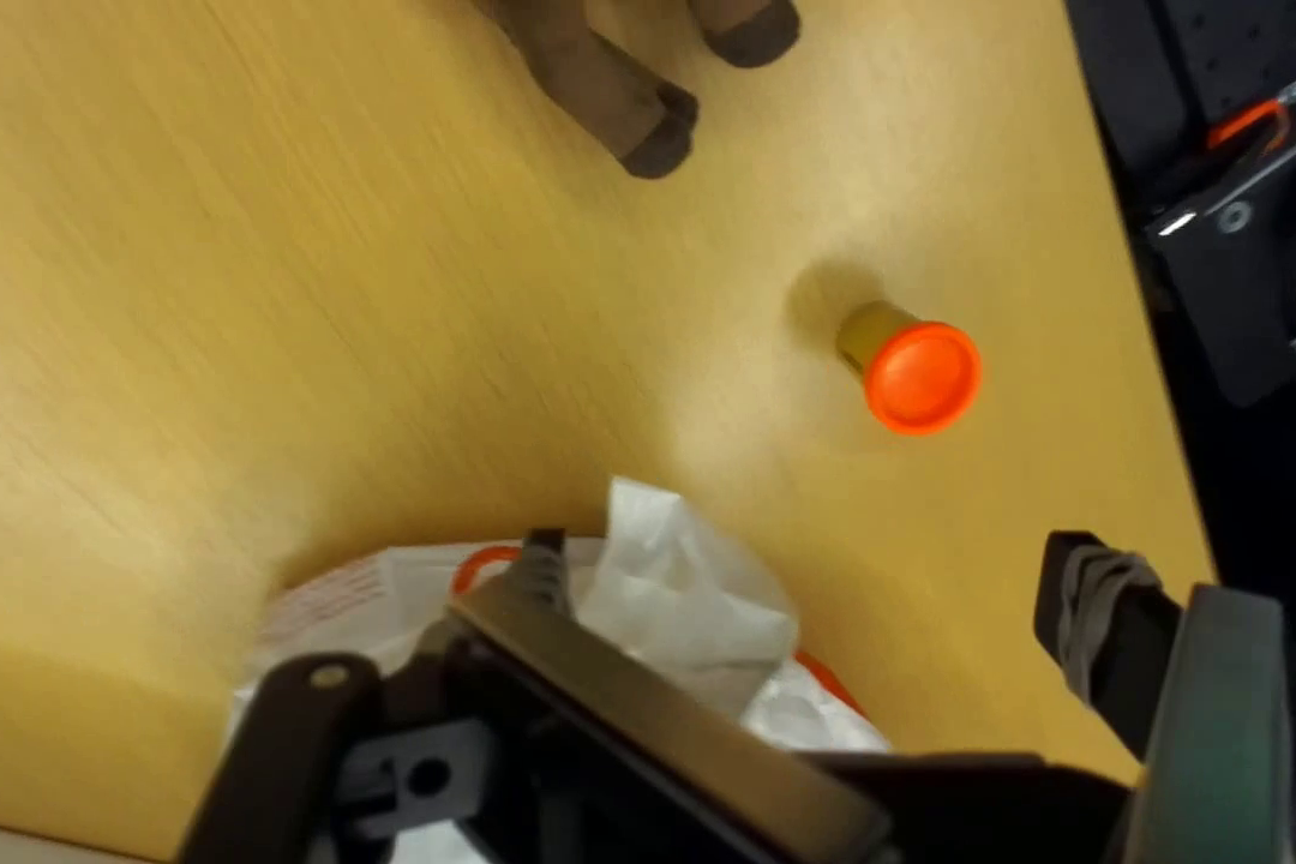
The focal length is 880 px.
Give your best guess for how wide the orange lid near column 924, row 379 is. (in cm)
5.0 cm, roughly.
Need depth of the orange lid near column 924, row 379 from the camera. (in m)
Somewhere near 0.382 m.
